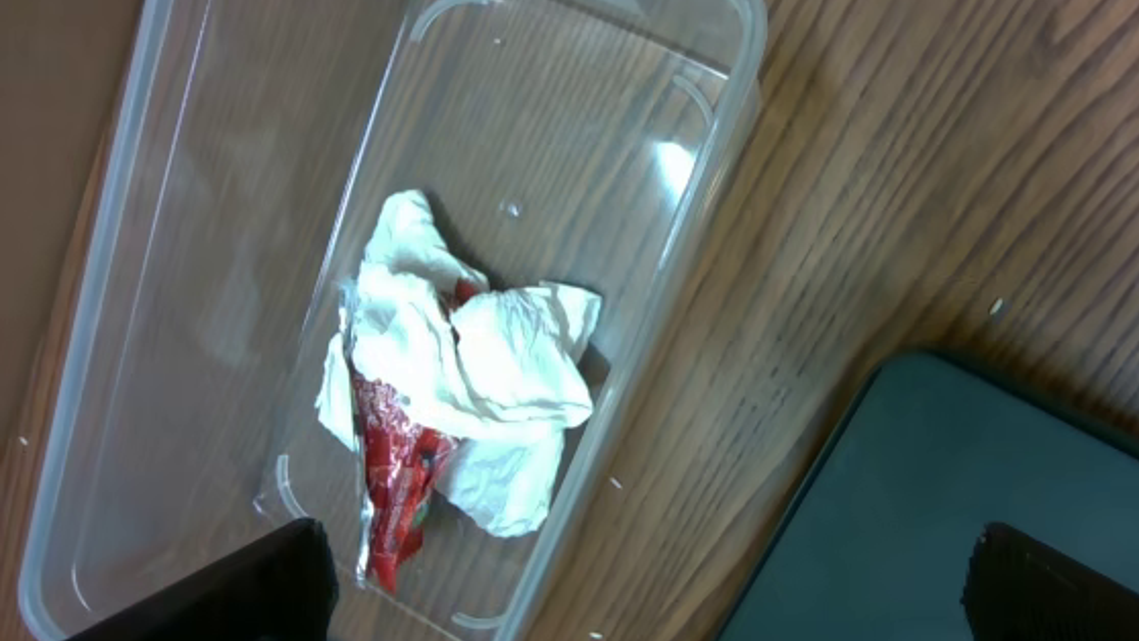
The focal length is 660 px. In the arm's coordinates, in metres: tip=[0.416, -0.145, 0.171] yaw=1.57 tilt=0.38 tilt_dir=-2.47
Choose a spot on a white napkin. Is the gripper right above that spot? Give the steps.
White napkin: at (492, 388)
Going straight down, the gripper lands at: (758, 345)
Gap right in the image ≈ -0.100 m
Gap up in the image ≈ -0.016 m
Image right, in the arm's axes = (cos(yaw), sin(yaw)) = (cos(1.57), sin(1.57)) = (0.001, 1.000)
Image up, in the arm's axes = (-sin(yaw), cos(yaw)) = (-1.000, 0.001)
Move = gap right · image right + gap up · image up = -0.100 · (0.001, 1.000) + (-0.016) · (-1.000, 0.001) = (0.016, -0.100) m
New position = tip + move = (0.416, -0.145) + (0.016, -0.100) = (0.432, -0.245) m
Length of the move = √(0.016² + (-0.100)²) = 0.101 m
Lined up (within 0.02 m)? 0.101 ≥ 0.02, so no
